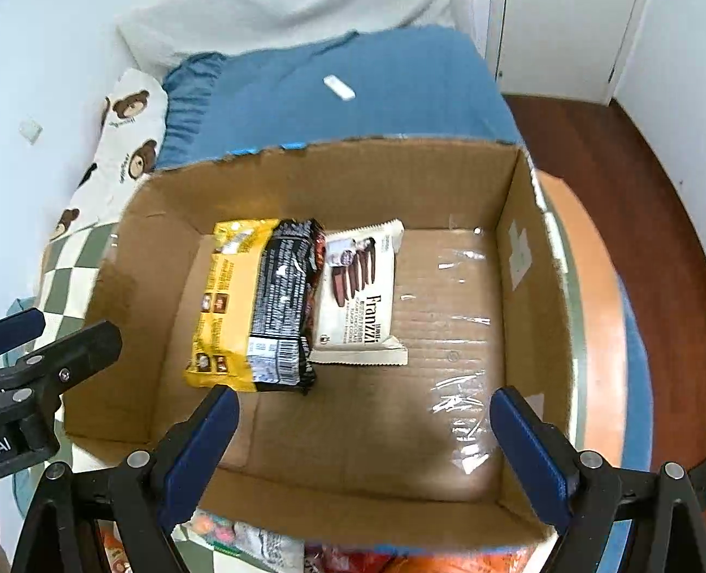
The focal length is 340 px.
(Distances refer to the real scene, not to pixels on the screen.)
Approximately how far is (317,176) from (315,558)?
334 mm

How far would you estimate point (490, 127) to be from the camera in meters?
0.884

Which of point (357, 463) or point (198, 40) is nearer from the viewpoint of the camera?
point (357, 463)

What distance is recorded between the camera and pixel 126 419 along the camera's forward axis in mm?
268

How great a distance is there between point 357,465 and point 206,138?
45.81 inches

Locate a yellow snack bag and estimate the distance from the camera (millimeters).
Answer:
(224, 307), 289 millimeters

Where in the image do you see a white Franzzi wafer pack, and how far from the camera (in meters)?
(359, 297), 0.283 meters

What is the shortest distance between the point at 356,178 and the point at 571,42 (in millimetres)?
1803

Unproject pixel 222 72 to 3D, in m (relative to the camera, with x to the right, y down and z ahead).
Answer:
(-0.572, -0.933, 1.172)

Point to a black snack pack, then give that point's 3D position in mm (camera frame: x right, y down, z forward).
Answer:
(284, 301), at (-58, 13, 285)

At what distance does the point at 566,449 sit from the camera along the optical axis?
0.224ft

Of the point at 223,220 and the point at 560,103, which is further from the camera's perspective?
the point at 560,103

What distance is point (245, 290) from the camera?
29.0 cm

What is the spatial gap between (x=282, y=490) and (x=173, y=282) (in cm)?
24.9

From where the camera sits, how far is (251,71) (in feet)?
3.752

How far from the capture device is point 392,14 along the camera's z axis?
1.085 m

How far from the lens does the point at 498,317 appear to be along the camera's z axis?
0.266 meters

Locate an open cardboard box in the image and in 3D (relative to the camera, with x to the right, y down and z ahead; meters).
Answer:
[528,274], at (0.124, -0.009, 0.217)

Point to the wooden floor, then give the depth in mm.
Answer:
[637,210], 1132 mm

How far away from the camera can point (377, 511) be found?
191mm

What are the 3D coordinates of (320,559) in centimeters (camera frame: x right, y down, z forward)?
(-3.0, 23.4, 21.8)
